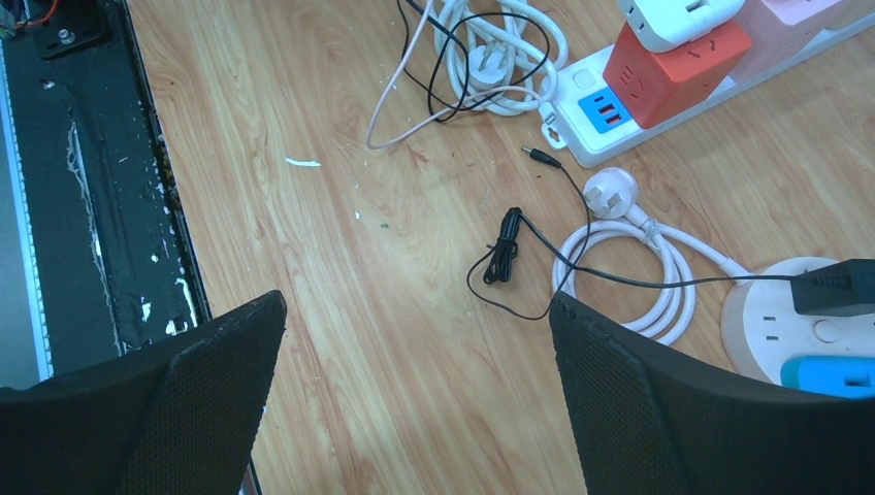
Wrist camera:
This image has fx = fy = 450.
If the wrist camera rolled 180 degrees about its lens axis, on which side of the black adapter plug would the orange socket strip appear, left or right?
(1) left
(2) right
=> (2) right
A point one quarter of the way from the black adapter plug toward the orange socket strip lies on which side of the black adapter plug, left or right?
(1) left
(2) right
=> (1) left
